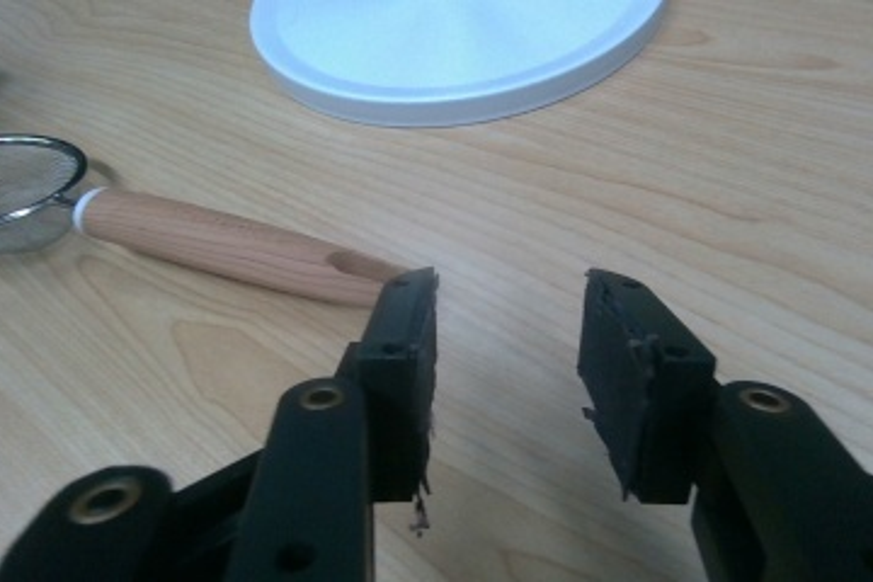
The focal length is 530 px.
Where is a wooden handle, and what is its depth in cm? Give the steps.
Location: (229, 246)
Endpoints: (230, 275), (245, 219)
Size in pixels = √((245 - 230)² + (275 - 219)²) = 58 px
True size ≈ 1.9 cm
Distance from the camera = focal length × true size / size in pixels = 530 × 1.9 / 58 = 17.4 cm
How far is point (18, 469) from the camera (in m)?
0.152
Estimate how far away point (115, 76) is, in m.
0.266
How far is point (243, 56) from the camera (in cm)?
26.1
